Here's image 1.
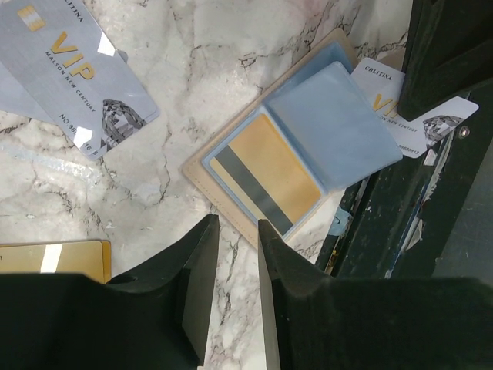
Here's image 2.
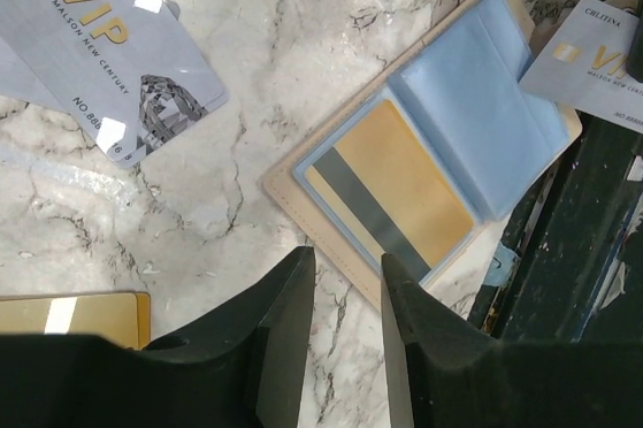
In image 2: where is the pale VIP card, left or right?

left

